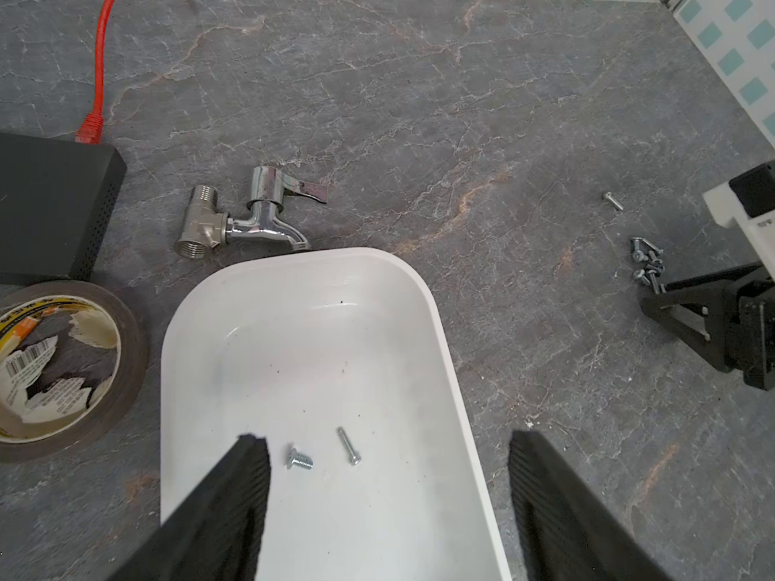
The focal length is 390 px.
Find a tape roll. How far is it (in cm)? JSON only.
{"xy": [5, 423], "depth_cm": 22.8}
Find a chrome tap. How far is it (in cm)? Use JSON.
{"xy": [212, 227], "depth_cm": 28.7}
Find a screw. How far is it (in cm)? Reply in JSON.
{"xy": [296, 459], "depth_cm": 25.0}
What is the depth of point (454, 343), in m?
0.315
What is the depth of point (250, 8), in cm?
42.6
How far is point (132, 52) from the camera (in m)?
0.366
